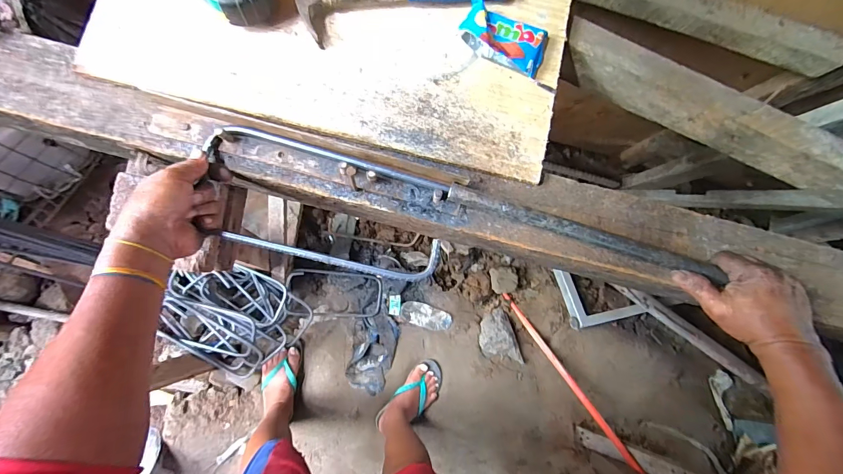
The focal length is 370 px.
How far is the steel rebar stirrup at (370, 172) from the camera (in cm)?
43.1
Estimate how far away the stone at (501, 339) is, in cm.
119.3
